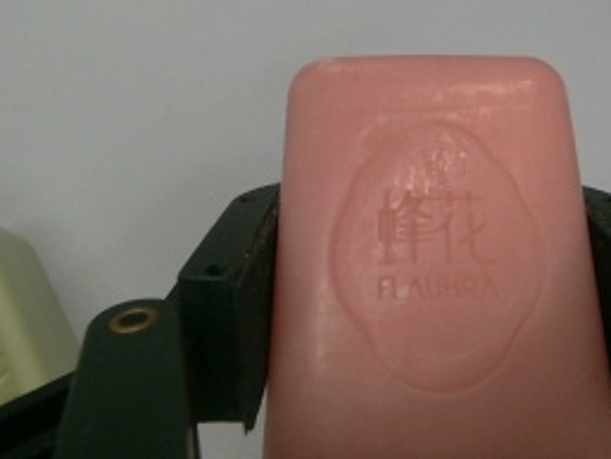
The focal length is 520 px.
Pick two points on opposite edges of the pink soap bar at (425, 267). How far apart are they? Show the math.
Real size ≈ 4.9 cm
Endpoints: (276, 267), (590, 267)
Apparent size = 590 − 276 = 314 px
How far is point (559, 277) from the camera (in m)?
0.078
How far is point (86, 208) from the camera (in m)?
0.200
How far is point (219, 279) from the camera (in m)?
0.067
